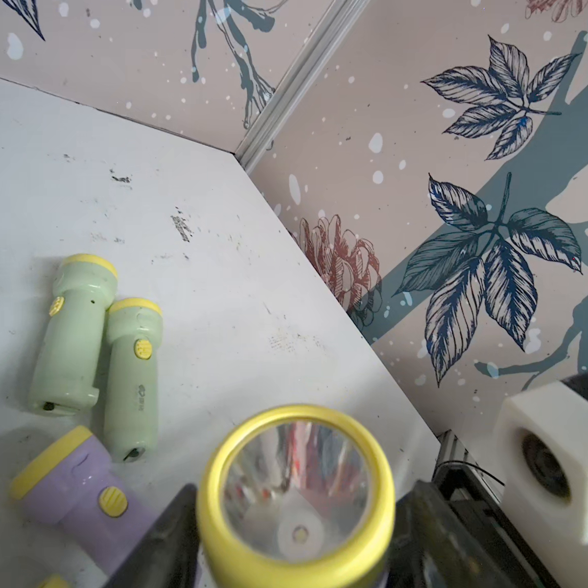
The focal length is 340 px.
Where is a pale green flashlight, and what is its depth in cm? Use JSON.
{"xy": [85, 286], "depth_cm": 27.7}
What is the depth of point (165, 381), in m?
0.321
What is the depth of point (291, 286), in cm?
59.8
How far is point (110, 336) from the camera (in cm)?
28.2
